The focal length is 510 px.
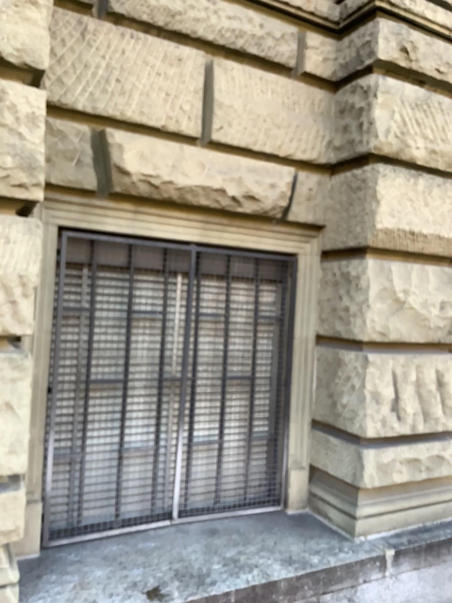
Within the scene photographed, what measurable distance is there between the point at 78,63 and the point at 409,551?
2.98 metres

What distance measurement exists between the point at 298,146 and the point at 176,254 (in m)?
0.96

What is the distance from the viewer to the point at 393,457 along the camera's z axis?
2793 mm

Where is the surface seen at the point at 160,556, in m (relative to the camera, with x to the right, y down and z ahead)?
(-0.30, 1.22, 2.38)

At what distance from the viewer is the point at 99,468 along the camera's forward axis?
8.68 feet

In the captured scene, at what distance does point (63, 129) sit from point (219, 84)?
0.89 meters

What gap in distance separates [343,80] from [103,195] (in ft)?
5.18

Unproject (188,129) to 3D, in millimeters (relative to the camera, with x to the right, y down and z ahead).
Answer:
(-189, -850, 2615)

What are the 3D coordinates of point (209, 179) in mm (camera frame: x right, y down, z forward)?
(-79, -590, 2588)

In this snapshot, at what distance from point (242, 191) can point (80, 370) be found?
1252 millimetres

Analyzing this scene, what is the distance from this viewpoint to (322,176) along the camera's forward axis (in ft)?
9.78

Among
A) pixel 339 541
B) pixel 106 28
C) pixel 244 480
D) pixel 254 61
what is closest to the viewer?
pixel 106 28

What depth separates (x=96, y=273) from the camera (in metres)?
2.63

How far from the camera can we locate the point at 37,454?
94.0 inches

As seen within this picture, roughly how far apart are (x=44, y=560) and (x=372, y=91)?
2896 mm

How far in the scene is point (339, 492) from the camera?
282 centimetres

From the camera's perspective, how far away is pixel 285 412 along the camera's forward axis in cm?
319

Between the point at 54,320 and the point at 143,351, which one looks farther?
the point at 143,351

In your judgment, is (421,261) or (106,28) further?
(421,261)

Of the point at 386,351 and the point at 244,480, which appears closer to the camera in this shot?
the point at 386,351

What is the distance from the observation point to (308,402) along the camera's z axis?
10.1 feet

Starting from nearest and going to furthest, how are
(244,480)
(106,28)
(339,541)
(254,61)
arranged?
(106,28), (339,541), (254,61), (244,480)

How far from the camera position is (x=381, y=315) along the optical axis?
2.77 metres
